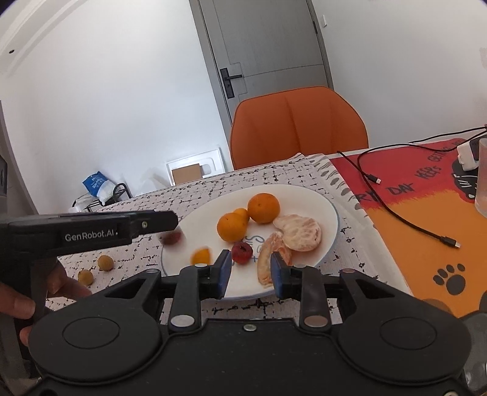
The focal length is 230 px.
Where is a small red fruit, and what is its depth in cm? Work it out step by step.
Location: (242, 252)
Opposite edges: (242, 241), (242, 265)
Span in pixels = 265 - 241 = 24 px
Actual span ~ 2.6 cm
Depth = focal length * actual span / span in pixels = 230 * 2.6 / 24 = 24.9 cm
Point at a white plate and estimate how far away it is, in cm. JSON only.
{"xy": [317, 201], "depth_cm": 27.5}
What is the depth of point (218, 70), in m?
1.46
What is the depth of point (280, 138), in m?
0.76
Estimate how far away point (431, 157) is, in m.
0.38
